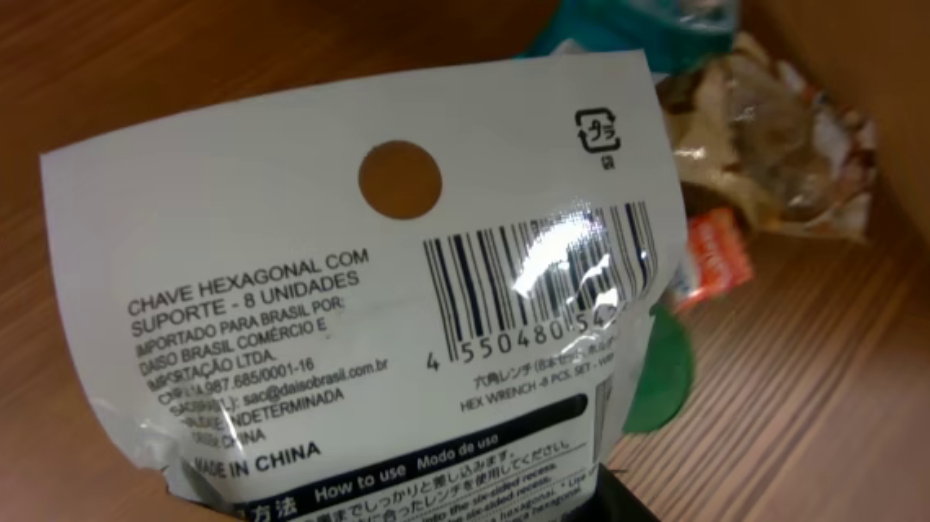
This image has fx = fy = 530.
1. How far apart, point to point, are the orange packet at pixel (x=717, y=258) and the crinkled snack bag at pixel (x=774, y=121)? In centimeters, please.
About 12.1 cm apart.
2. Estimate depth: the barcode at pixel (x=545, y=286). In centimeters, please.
About 6.7 cm.
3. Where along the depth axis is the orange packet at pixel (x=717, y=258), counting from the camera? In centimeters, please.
That's 33.9 cm.
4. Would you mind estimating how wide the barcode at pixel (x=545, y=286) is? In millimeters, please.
Around 13 mm across.
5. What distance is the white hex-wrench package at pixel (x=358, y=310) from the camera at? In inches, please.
2.4 in or so.
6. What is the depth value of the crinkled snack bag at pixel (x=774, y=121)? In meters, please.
0.374 m or so.
